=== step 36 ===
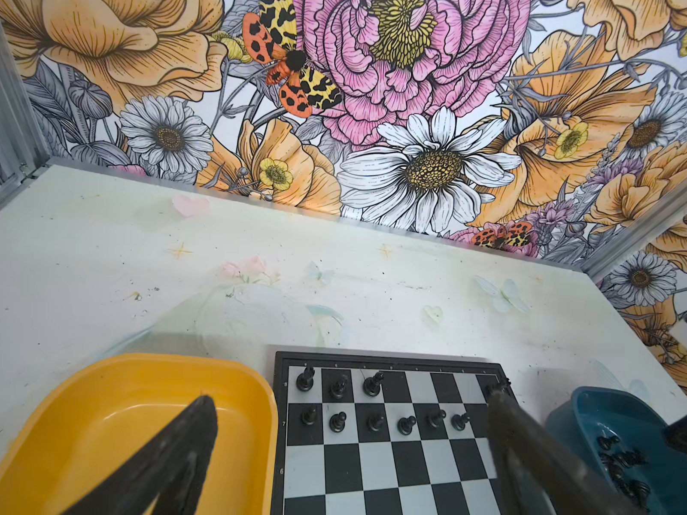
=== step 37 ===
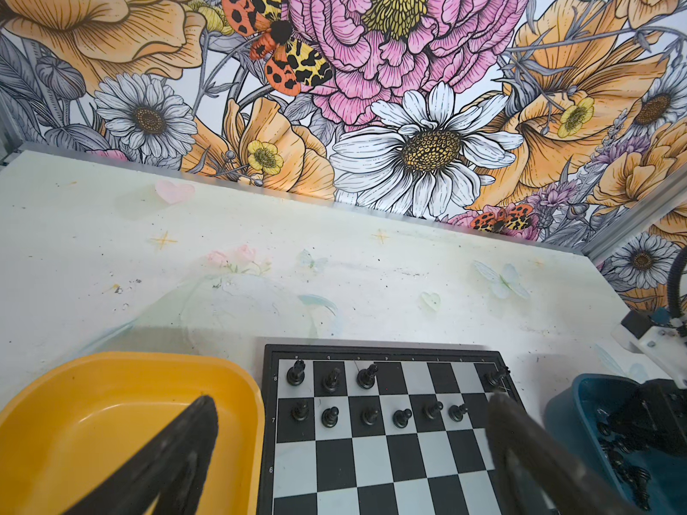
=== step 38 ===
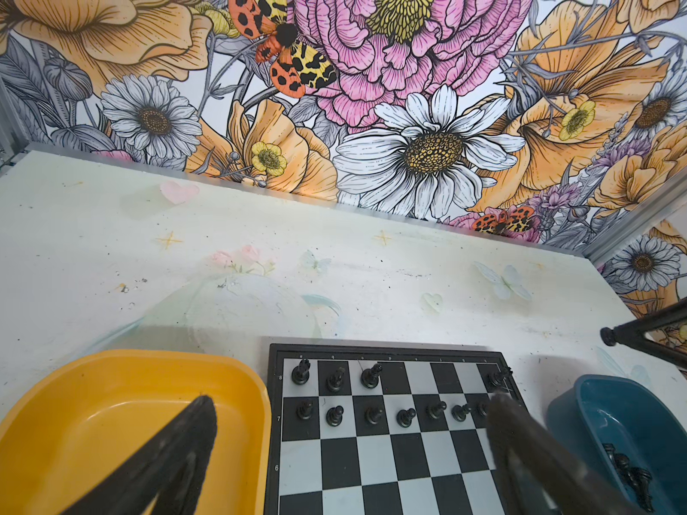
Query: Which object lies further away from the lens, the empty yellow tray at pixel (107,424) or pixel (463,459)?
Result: Pixel (463,459).
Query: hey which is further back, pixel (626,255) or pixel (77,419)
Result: Pixel (626,255).
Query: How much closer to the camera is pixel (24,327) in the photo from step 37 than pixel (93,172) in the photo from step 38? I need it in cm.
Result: 13.7 centimeters.
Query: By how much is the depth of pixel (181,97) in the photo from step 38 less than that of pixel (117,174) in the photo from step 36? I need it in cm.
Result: 6.7 centimeters.
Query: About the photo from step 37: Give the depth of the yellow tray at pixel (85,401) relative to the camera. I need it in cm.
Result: ~24.4 centimeters.
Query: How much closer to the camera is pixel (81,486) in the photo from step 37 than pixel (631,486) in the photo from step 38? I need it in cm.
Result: 12.8 centimeters.
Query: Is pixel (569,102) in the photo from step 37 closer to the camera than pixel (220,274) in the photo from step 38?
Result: Nope.
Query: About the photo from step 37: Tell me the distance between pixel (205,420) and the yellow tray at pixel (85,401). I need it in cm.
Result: ~23.3 centimeters.
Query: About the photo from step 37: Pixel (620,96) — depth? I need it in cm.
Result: ~46.5 centimeters.
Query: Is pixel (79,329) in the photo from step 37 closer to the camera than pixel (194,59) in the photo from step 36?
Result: Yep.
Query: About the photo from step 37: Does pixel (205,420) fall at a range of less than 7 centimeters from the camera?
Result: Nope.
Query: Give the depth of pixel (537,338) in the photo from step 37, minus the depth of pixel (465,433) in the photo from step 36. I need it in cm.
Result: 14.1 centimeters.
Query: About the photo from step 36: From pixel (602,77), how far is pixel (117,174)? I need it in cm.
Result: ~80.4 centimeters.
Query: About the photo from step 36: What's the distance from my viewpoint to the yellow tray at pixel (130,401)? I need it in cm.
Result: ~26.7 centimeters.
